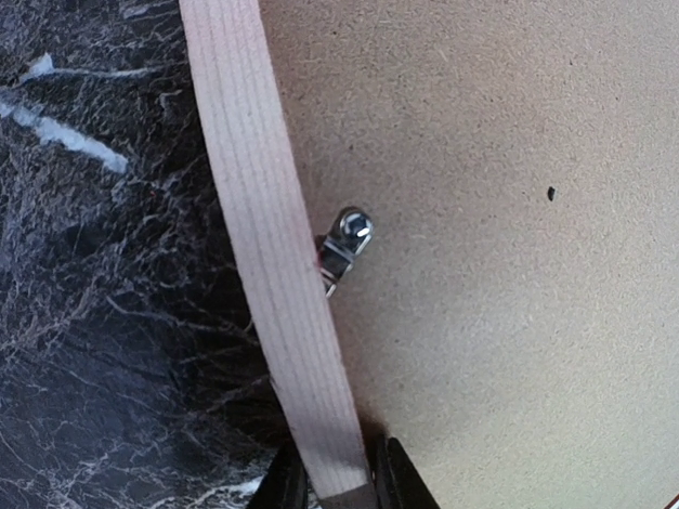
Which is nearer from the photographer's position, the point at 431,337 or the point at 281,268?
the point at 281,268

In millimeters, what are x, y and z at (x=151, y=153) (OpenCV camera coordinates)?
(-45, -24, 79)

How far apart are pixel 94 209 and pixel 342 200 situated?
6.2cm

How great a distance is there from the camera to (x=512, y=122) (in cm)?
8.7

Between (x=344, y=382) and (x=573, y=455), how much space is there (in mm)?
107

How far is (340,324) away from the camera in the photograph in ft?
0.285

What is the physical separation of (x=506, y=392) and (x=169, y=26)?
137 millimetres

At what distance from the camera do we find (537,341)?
0.321 ft

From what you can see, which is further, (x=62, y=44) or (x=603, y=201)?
(x=603, y=201)

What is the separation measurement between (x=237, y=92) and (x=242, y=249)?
3.1 cm

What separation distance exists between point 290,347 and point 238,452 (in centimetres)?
5.1

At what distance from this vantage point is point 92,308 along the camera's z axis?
3.24 inches

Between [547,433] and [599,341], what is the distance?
0.036m

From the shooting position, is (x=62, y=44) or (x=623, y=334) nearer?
(x=62, y=44)

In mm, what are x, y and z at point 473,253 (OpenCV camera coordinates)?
(34, 0, 90)

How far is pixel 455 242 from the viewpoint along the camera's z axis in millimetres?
89

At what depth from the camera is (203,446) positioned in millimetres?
95

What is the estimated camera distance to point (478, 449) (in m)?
0.101

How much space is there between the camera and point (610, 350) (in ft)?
0.343

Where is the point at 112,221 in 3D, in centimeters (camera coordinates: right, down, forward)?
(-5.6, -0.8, 8.0)

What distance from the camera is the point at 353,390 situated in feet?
0.296
